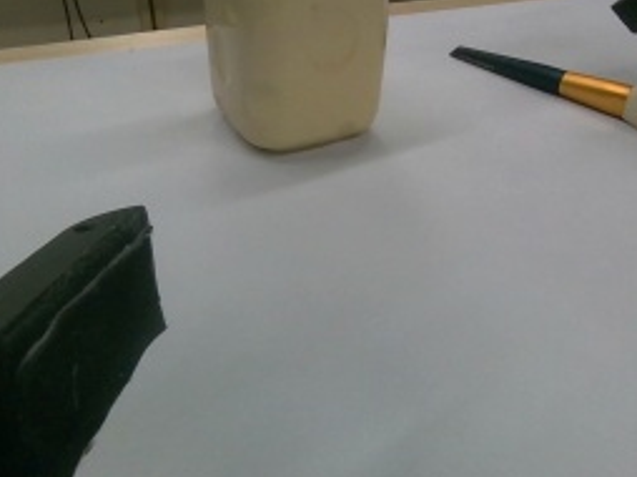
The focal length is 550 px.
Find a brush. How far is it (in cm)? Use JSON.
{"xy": [575, 86], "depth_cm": 37.3}
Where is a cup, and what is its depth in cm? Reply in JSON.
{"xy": [294, 28], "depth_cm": 25.4}
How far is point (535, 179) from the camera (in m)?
0.295
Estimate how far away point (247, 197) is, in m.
0.263
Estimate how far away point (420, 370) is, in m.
0.186
